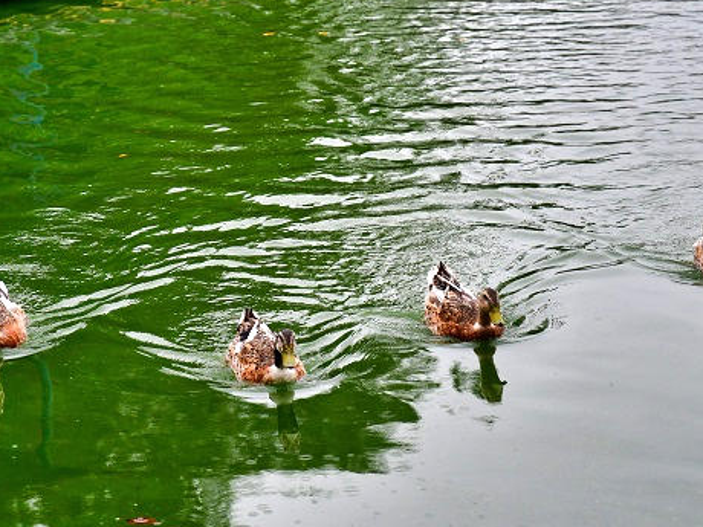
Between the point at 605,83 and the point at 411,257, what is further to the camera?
the point at 605,83

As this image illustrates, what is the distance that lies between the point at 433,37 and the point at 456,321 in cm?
769

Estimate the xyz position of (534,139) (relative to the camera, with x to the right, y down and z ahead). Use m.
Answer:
(1.66, -1.12, 12.75)

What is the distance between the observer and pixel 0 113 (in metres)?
13.9

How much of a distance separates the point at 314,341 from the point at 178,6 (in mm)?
9772

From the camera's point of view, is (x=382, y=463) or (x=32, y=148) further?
(x=32, y=148)

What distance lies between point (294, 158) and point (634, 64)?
427 cm

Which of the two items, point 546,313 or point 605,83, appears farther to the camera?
point 605,83

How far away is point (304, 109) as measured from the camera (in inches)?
545

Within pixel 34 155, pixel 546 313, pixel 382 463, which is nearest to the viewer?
pixel 382 463

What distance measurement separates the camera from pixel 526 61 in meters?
15.0

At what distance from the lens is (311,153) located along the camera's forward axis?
12.6 meters

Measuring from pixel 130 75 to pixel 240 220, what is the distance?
14.6 ft

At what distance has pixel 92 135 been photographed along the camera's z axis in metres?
13.2

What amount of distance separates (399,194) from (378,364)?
2854 mm

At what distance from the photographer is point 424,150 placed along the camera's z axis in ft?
41.3

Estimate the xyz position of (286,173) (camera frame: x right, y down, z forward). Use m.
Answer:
(-0.56, -0.78, 12.14)

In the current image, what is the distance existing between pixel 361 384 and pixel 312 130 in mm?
4994

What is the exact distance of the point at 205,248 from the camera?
10.6 meters

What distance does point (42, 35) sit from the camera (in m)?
16.7

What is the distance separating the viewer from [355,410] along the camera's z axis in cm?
836

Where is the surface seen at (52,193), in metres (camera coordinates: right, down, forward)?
(-2.49, -0.59, 11.79)

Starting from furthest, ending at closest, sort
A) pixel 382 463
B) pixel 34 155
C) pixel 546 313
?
pixel 34 155, pixel 546 313, pixel 382 463
